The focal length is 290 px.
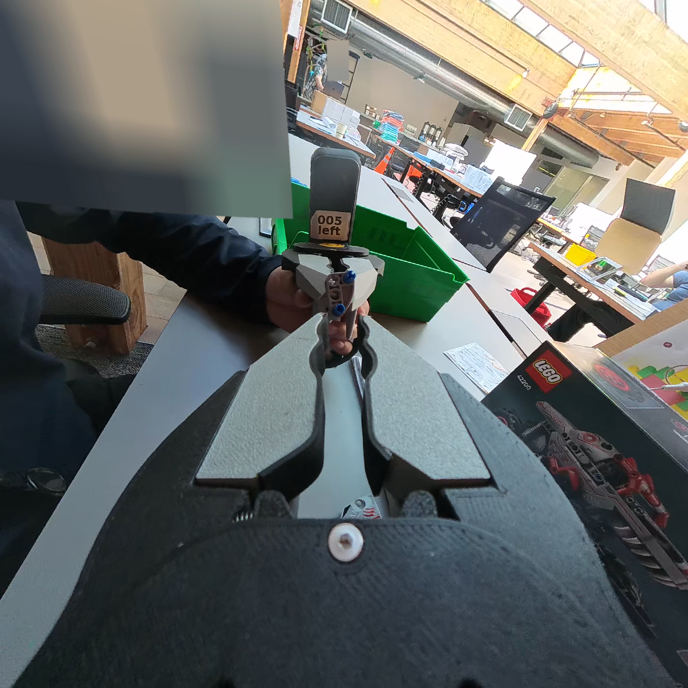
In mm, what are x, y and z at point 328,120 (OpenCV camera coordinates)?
(-168, -2470, 3187)

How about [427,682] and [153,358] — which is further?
[153,358]

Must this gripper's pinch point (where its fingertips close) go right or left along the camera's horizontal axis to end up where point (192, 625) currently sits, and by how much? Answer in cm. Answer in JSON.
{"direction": "left", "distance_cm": 2.1}

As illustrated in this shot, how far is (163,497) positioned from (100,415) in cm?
44.1

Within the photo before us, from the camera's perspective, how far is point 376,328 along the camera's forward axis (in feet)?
0.39

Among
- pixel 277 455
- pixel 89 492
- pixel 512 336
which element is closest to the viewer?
pixel 277 455

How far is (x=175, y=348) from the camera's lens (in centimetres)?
28.7

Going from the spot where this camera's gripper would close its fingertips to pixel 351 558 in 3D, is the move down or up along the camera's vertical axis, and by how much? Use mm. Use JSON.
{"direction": "down", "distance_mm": 52}

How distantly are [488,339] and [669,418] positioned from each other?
0.33 metres

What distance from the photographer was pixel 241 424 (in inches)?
3.00

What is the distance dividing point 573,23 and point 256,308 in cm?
607.4

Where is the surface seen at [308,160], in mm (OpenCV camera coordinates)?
(-146, -758, 1193)

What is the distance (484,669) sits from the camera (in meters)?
0.04

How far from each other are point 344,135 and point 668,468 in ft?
10.57

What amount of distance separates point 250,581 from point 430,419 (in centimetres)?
5.3

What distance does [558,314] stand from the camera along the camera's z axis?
3.80 metres

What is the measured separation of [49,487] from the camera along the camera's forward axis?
9.03 inches

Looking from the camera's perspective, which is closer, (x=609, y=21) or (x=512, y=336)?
(x=512, y=336)

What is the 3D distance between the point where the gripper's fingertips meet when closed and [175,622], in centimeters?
12.6

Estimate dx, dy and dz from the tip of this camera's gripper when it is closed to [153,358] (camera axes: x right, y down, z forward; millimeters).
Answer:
(-177, 28, 116)

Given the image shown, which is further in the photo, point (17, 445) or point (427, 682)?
point (17, 445)

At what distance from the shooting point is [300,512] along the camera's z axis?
0.717 feet

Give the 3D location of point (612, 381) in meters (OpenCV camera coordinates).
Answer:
(0.236, 0.033, 0.253)

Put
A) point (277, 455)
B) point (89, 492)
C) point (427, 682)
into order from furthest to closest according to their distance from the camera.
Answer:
point (89, 492) → point (277, 455) → point (427, 682)

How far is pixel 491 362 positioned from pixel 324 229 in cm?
37.4

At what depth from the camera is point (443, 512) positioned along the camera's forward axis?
6.1 cm

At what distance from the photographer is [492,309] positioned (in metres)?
0.70
